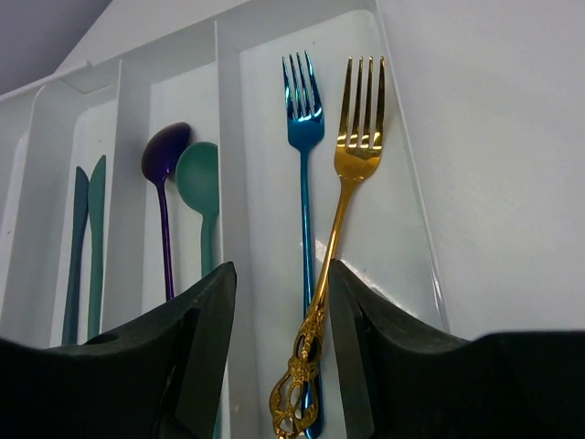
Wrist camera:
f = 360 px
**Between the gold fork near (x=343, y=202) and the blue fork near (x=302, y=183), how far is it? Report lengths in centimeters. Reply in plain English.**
The real-world distance between the blue fork near (x=302, y=183) and the gold fork near (x=343, y=202) is approximately 2.8 centimeters.

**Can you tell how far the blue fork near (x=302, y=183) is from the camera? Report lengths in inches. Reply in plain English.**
The z-distance from the camera to the blue fork near (x=302, y=183) is 8.3 inches.

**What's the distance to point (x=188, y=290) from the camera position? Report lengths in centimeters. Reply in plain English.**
The estimated depth of point (x=188, y=290) from the camera is 10.9 centimeters.

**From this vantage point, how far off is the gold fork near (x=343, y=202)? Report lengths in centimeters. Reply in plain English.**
The camera is separated from the gold fork near (x=343, y=202) by 20.0 centimeters.

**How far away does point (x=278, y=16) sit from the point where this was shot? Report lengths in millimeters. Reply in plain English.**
The distance between the lens and point (x=278, y=16) is 238 millimeters.

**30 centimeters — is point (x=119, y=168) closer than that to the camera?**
yes

